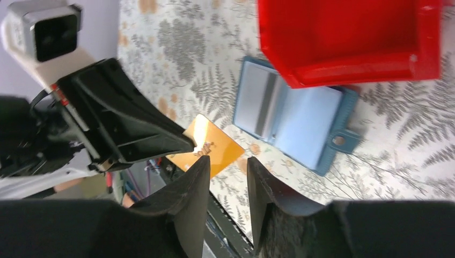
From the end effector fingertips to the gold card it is 0.07 m.
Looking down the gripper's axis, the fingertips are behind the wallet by 0.10 m.
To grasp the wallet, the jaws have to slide right.
